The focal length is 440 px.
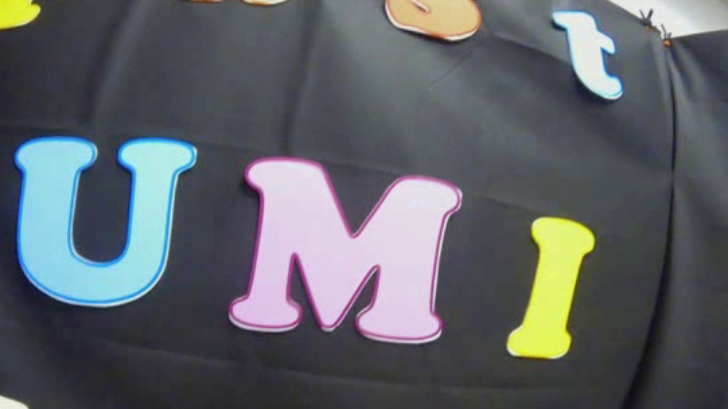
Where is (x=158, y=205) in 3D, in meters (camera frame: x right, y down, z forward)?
(-0.345, -0.011, 0.692)

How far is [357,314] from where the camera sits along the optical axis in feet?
2.401

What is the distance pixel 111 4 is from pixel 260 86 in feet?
1.372

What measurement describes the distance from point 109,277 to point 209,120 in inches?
14.04

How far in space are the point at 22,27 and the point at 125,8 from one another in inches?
10.27

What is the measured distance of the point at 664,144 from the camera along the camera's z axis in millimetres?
913

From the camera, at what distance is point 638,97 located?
91.9 centimetres

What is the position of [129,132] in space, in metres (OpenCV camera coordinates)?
(-0.406, -0.166, 0.701)

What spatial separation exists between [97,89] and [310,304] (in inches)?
24.01

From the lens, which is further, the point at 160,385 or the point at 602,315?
the point at 602,315

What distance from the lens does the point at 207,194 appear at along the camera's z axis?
0.713 metres

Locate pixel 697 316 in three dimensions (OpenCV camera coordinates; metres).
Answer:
(0.765, 0.234, 0.759)

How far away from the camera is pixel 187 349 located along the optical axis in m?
0.668

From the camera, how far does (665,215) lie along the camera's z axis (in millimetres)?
889

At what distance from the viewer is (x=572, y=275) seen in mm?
821

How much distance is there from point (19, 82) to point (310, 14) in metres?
0.601

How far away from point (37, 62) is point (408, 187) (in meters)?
0.805

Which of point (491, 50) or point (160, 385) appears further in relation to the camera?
point (491, 50)

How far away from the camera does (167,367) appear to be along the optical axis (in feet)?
2.151

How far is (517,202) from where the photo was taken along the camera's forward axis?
0.815 m
